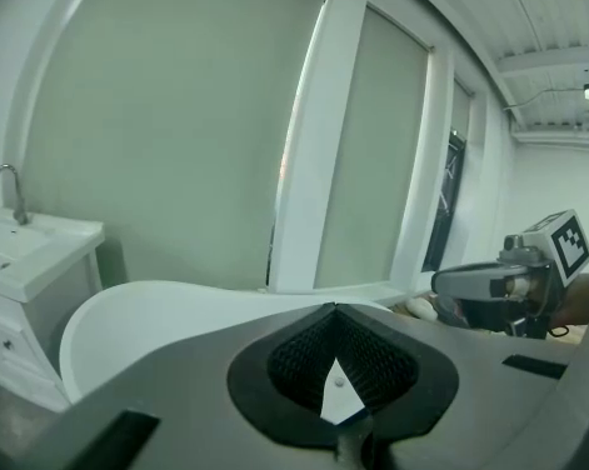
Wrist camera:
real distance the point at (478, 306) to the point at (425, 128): 173.1 cm.
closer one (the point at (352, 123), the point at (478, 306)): The point at (478, 306).
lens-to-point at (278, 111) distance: 92.8 cm.
